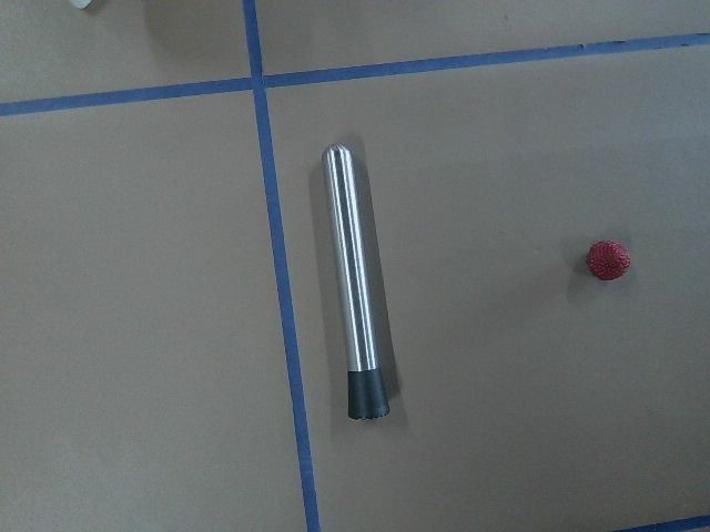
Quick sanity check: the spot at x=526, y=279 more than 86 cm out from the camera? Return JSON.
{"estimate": false}
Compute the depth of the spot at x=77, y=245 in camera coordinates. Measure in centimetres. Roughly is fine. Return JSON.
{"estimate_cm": 40}
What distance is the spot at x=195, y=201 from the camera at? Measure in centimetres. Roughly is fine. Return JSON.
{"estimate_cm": 40}
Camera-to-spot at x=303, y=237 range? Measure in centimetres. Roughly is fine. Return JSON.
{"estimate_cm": 41}
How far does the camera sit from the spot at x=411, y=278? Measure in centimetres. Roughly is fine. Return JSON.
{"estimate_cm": 41}
